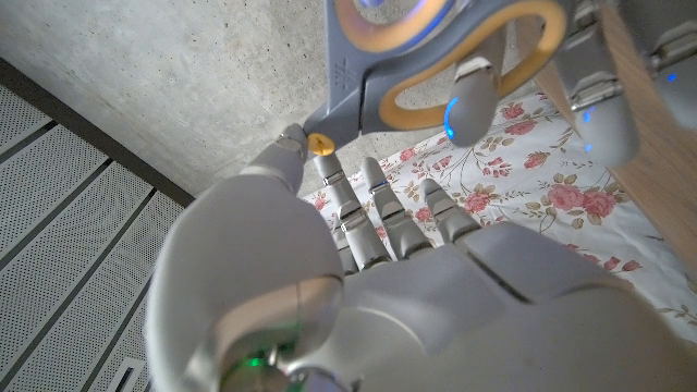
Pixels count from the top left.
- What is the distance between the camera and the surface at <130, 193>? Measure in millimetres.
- About 1115 millimetres.
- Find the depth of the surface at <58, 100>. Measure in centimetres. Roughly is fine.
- About 99 centimetres.
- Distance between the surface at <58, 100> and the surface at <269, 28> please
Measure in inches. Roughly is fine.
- About 38 inches.
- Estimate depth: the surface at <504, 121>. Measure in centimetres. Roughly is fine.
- About 67 centimetres.
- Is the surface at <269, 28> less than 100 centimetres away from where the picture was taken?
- Yes.
